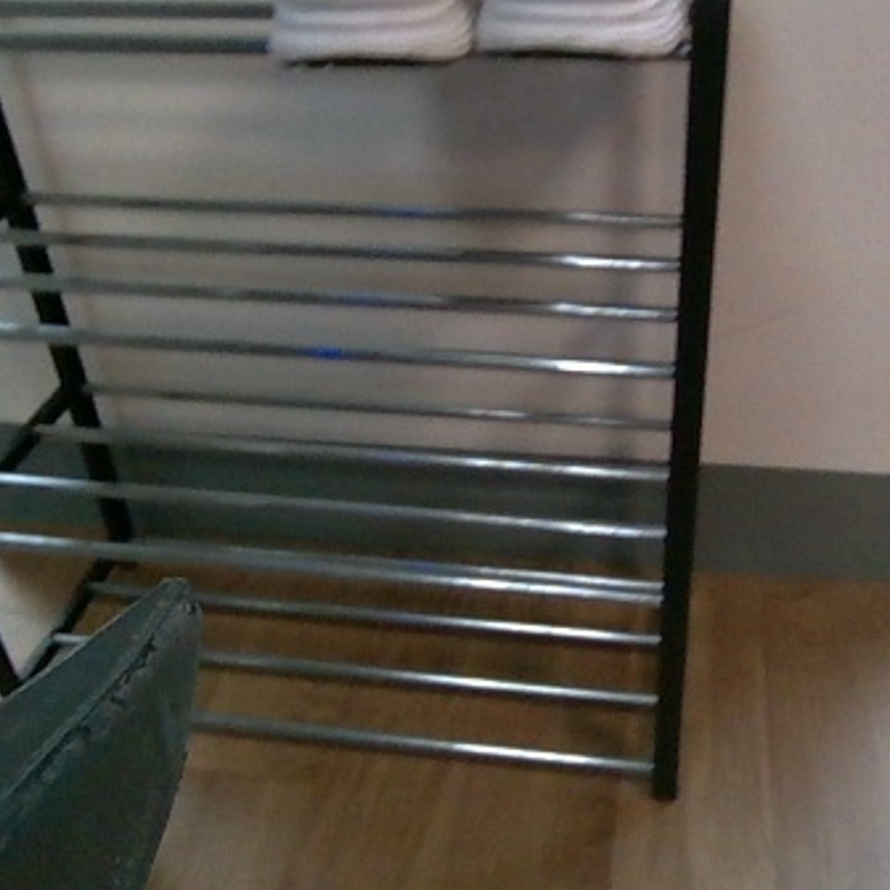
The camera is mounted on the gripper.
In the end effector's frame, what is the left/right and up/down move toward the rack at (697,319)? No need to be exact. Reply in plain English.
Go 0.06 metres right and 0.14 metres down.

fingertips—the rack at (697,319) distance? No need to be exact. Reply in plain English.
Distance is 0.38 metres.

